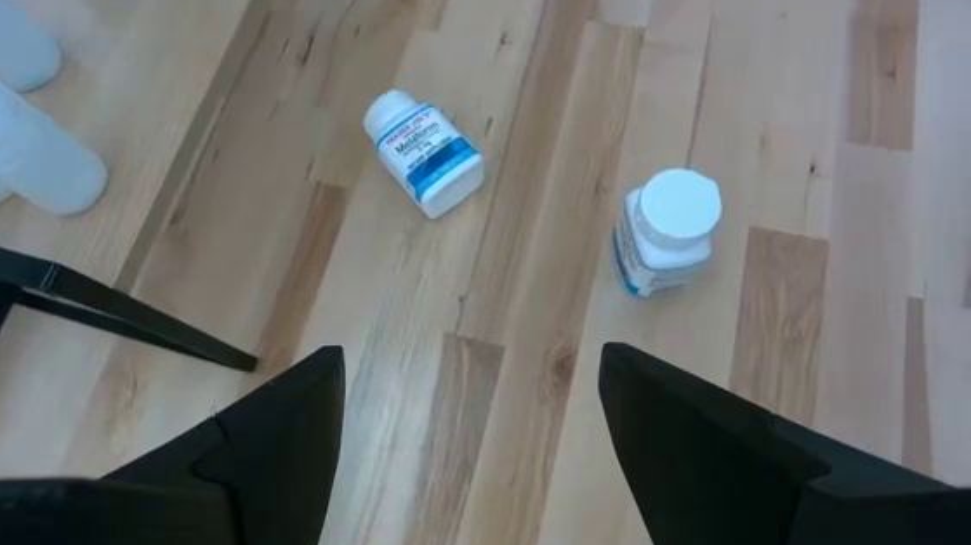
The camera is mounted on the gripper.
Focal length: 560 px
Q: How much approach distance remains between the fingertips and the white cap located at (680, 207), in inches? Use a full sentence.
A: The gripper's remaining advance to be level with the white cap located at (680, 207) is 7.1in.
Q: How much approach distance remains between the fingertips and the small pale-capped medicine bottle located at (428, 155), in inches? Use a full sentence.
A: The gripper's remaining advance to be level with the small pale-capped medicine bottle located at (428, 155) is 10.7in.
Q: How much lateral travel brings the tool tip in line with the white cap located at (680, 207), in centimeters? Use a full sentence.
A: The TCP must translate sideways to align with the white cap located at (680, 207), by 12.0cm right.
